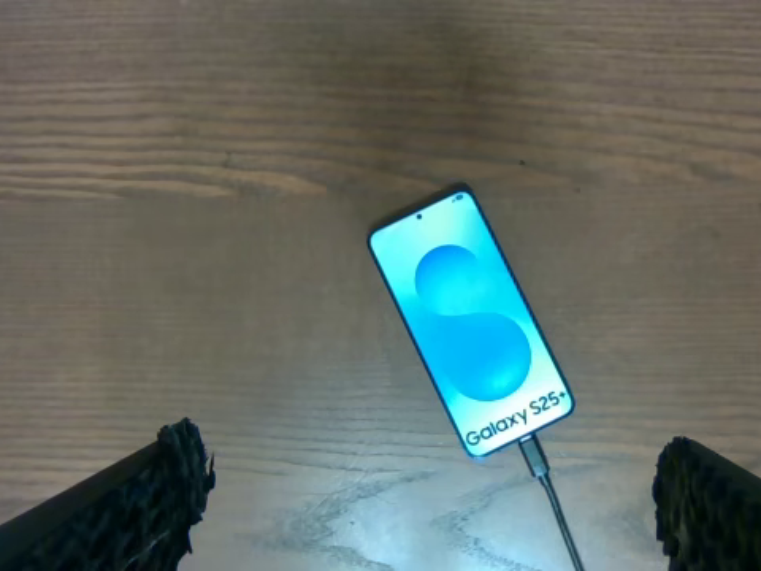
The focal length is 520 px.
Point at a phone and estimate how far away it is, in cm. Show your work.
Position in the image: (497, 375)
Opposite edges: (413, 207), (525, 435)
Span in the image = √((525 − 413)² + (435 − 207)²) = 254 px
True span ≈ 15.9 cm
Distance = focal length × true span ÷ span in the image = 520 × 15.9 ÷ 254 = 32.6 cm
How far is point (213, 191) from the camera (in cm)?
33.7
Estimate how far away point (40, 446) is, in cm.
32.2
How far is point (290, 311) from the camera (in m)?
0.33
